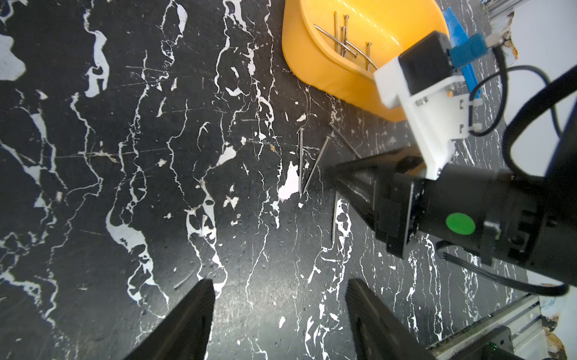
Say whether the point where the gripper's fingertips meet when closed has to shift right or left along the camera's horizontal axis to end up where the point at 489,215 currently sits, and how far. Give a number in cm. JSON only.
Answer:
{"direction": "right", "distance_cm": 14.4}

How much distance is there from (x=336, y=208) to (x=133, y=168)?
20.7 centimetres

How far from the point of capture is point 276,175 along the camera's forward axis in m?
0.215

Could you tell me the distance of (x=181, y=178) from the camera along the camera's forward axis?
17.4 centimetres

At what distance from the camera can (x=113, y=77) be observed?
0.526 feet

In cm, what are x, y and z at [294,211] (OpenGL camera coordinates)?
(1.4, -3.6, -22.0)

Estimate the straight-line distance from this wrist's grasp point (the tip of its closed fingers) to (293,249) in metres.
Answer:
0.122

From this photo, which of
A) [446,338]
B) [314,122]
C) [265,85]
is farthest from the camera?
[446,338]

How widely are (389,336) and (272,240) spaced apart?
151 millimetres

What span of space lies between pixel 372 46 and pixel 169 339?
0.374 m

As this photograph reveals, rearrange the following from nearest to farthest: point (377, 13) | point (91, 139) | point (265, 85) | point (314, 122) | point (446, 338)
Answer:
point (91, 139) < point (265, 85) < point (314, 122) < point (377, 13) < point (446, 338)

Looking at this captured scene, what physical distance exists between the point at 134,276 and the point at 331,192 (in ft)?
0.667

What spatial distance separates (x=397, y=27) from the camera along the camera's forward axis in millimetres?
309

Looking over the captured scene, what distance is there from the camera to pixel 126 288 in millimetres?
150

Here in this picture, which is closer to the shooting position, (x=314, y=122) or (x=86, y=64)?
(x=86, y=64)

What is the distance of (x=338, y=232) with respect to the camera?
9.58 inches

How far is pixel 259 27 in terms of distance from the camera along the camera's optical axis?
0.225 m

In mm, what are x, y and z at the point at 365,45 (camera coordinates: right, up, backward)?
(124, 181, -297)

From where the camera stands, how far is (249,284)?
191 mm

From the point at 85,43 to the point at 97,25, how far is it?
1.8 cm

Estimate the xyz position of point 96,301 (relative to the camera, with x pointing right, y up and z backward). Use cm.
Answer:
(-13.1, -8.4, -14.2)

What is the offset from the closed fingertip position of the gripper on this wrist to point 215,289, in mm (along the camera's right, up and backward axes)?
(-59, -43, -82)

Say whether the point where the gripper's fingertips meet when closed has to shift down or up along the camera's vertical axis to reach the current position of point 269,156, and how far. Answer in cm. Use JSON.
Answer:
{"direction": "up", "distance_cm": 7.0}

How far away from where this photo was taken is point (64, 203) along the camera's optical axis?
14.0 centimetres

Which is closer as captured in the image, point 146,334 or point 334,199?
point 146,334

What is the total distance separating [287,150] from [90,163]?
0.545 feet
